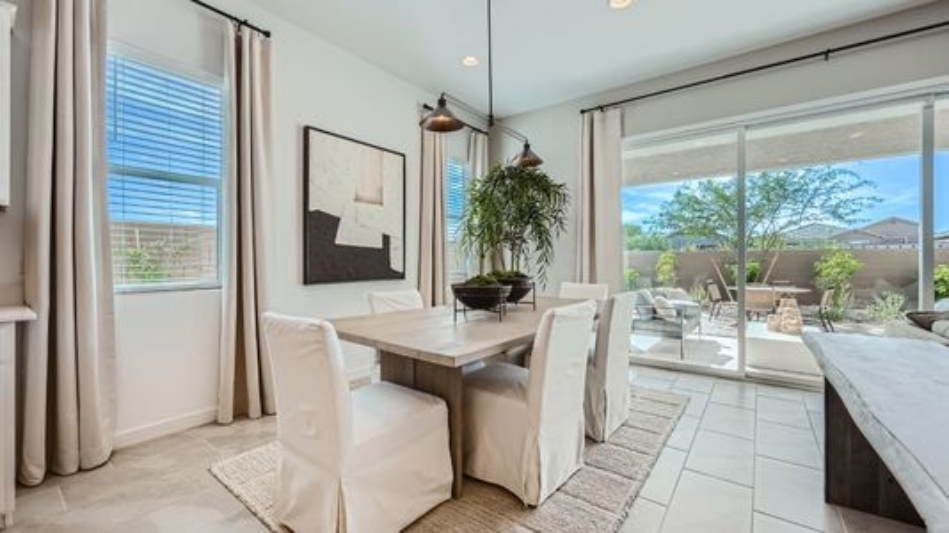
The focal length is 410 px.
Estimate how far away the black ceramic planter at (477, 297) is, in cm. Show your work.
Edge pixels: (453, 293), (509, 293)
Physical size ≈ 31.5 cm
Apparent size = 509 - 453 = 56 px
Distance from the camera = focal length * physical size / apparent size = 410 * 31.5 / 56 = 230.6 cm
